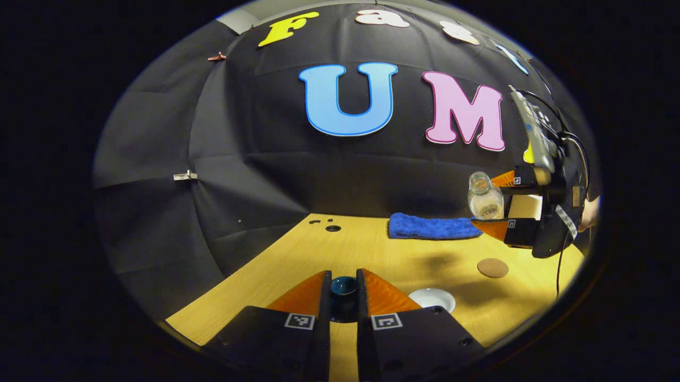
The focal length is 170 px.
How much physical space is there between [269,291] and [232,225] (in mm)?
501

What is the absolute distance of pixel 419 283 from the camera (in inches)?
10.94

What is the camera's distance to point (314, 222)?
0.662 metres

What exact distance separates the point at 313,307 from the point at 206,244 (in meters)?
0.680

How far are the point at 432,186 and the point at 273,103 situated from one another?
0.674 meters

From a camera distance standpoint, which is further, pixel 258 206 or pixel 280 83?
pixel 258 206

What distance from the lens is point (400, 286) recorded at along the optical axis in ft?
0.912

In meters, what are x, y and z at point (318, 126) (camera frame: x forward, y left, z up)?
(0.516, 0.070, 0.266)

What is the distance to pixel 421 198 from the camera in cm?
56.9

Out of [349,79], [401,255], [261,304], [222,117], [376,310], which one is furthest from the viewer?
[222,117]

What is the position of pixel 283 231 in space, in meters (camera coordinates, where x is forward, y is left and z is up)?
(0.748, 0.259, -0.182)

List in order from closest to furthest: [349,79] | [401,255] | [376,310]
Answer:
[376,310], [401,255], [349,79]

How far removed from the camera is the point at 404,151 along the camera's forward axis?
511 mm

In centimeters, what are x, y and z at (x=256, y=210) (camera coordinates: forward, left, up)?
(68.1, 36.2, -6.8)

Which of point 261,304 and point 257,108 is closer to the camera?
point 261,304

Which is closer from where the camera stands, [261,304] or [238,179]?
[261,304]

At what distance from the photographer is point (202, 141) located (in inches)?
19.14

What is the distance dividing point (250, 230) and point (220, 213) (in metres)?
0.167

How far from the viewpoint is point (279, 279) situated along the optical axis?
11.97 inches

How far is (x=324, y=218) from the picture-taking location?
2.272ft

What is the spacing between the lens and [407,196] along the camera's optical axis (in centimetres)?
57.8

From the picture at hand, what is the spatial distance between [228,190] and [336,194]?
45.2 centimetres

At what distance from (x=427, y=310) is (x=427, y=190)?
56.1 cm
